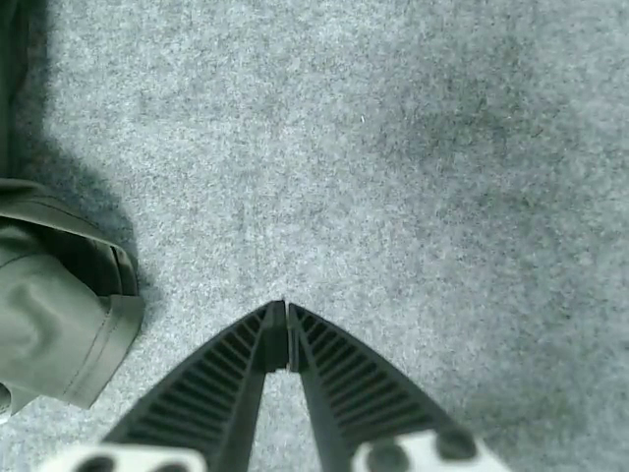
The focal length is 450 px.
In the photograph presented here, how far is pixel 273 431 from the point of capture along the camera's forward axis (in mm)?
237

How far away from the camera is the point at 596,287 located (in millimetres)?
231

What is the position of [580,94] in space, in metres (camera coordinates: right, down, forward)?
(0.126, -0.063, 0.206)

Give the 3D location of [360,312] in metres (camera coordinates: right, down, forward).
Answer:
(0.028, 0.042, 0.235)

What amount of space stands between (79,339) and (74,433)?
94 millimetres

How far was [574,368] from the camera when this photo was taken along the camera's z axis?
0.241m

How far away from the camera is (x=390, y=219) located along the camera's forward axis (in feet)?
0.732

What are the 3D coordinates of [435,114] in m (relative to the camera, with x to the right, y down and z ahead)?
(0.061, -0.055, 0.210)

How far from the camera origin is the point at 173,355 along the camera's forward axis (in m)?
0.243

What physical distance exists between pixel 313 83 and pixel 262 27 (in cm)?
3.3

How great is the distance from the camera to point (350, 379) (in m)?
0.095

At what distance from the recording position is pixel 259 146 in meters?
0.215

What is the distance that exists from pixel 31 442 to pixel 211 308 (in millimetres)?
135

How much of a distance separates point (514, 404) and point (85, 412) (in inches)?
9.31

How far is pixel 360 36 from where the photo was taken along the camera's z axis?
20.3 cm

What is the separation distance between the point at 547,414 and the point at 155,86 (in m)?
0.267

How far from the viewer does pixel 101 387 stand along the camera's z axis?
218 mm

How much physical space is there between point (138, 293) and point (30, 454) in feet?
0.426
